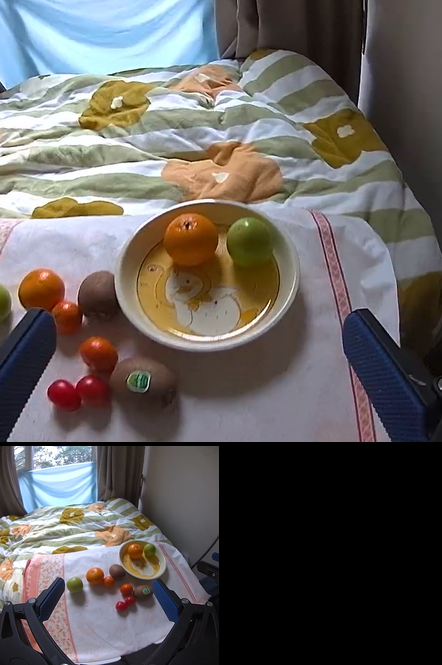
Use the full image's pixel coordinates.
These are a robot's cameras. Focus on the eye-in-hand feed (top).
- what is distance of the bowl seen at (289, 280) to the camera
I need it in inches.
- about 13.8 in
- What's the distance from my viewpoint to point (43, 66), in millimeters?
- about 1377 mm
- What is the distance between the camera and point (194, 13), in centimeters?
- about 129.2 cm
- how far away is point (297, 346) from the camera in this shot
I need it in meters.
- about 0.325 m
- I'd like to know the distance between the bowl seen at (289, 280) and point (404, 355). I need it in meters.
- about 0.272 m
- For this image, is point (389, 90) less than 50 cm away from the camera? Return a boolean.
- false
